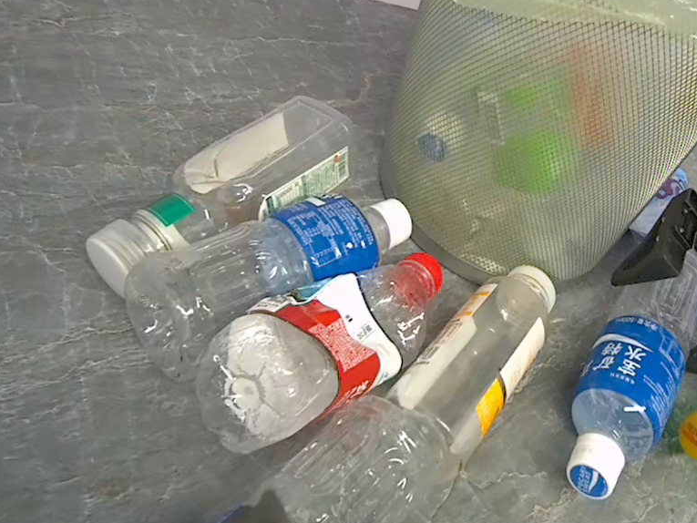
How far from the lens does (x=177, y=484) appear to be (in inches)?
14.25

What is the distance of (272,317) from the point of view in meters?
0.34

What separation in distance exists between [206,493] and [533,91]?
0.866 ft

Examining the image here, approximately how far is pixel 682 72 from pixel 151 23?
44.2 centimetres

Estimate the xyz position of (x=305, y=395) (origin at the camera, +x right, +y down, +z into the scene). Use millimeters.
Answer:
(-15, 58, 320)

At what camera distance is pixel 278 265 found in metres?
0.38

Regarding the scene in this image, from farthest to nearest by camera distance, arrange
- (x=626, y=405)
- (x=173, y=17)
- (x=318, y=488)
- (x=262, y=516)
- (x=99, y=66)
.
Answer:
(x=173, y=17), (x=99, y=66), (x=626, y=405), (x=318, y=488), (x=262, y=516)

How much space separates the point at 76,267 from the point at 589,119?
0.31m

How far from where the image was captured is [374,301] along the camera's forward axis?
0.38 meters

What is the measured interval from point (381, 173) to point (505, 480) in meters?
0.24

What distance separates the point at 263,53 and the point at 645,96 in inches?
14.48

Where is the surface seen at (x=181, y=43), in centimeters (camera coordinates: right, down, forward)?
(-12.9, -17.2, 57.0)

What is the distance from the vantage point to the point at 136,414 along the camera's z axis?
1.248ft

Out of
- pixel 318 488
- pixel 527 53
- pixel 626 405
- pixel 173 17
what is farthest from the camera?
pixel 173 17

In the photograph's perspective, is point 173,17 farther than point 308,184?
Yes

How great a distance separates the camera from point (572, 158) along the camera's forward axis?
36.8cm

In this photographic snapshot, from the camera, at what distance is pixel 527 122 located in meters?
0.37

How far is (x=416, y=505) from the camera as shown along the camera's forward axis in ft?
1.08

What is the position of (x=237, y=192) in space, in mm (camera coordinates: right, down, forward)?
(-60, -41, 412)

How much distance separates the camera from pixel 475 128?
39.9 cm

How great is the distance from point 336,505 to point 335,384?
50 millimetres

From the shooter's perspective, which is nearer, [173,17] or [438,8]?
[438,8]

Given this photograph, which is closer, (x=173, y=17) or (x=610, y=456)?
(x=610, y=456)
